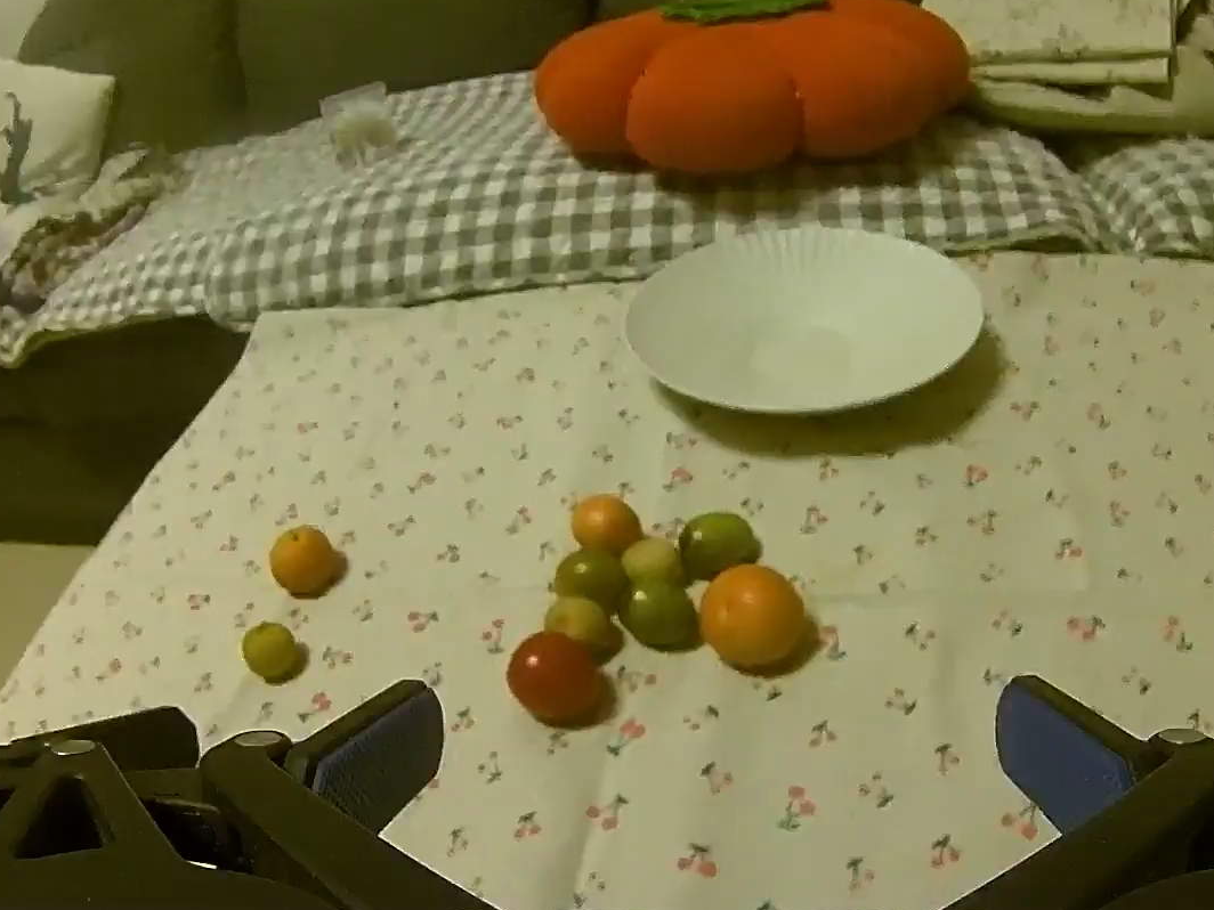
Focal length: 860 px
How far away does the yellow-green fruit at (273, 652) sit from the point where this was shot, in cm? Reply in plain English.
The range from the camera to the yellow-green fruit at (273, 652) is 35.2 cm.

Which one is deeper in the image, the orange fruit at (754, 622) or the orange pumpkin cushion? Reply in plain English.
Between the orange pumpkin cushion and the orange fruit at (754, 622), the one lying at greater depth is the orange pumpkin cushion.

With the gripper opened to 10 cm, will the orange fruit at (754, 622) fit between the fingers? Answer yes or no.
yes

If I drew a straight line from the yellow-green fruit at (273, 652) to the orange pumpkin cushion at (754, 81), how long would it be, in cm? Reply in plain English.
The distance from the yellow-green fruit at (273, 652) to the orange pumpkin cushion at (754, 81) is 47.6 cm.

